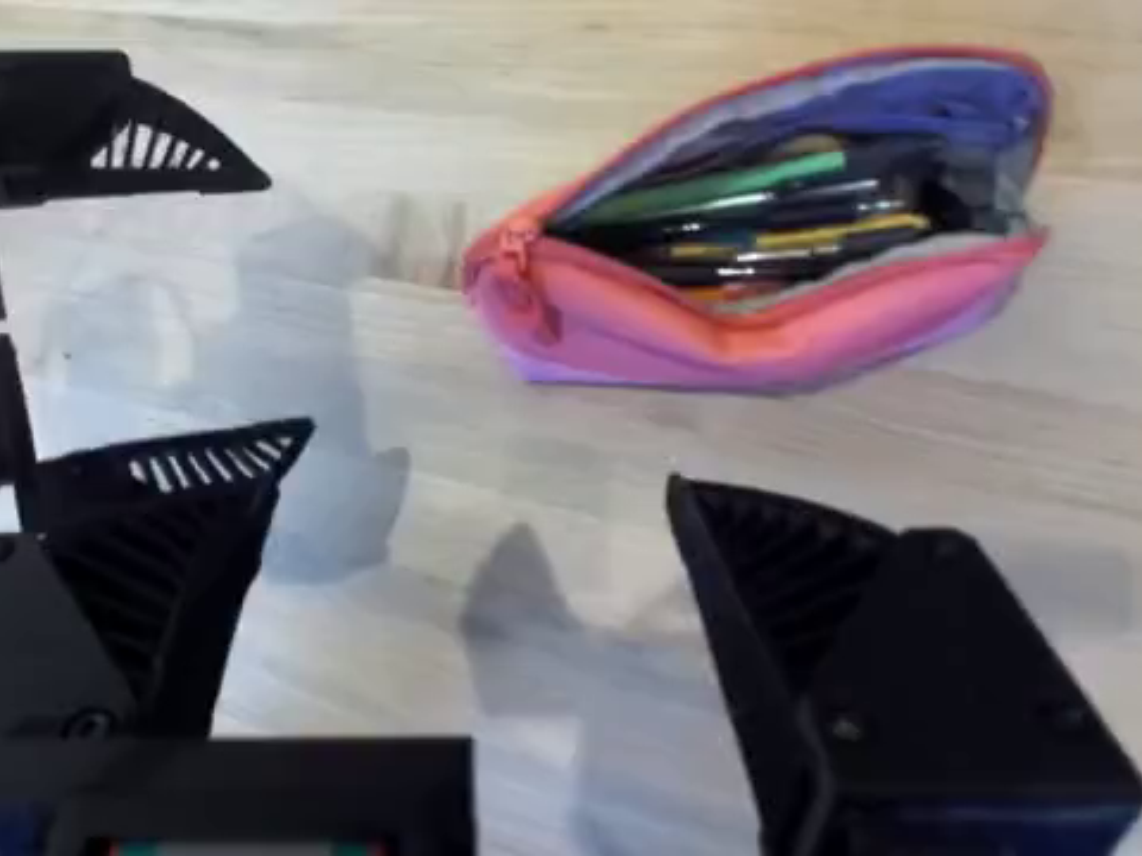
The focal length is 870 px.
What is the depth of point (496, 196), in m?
0.438
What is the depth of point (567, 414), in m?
0.405
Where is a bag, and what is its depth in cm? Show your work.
Position in the image: (591, 322)
Edge pixels: (724, 96), (828, 382)
Apparent size = √((828 - 724)² + (382 - 96)²) = 304 px
Actual size ≈ 11.5 cm
Depth = focal length · actual size / apparent size = 870 · 11.5 / 304 = 32.9 cm
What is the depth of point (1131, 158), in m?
0.355
